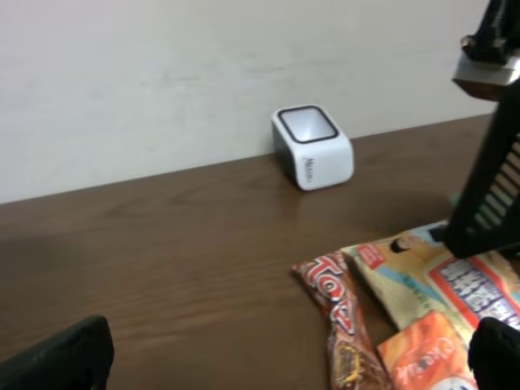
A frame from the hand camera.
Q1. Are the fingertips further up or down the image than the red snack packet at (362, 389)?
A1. up

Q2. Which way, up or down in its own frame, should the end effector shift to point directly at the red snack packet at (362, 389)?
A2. down

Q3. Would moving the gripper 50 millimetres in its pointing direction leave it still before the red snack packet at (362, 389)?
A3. yes

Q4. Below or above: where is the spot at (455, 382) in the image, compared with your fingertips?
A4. below

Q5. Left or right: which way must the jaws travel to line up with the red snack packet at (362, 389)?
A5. right

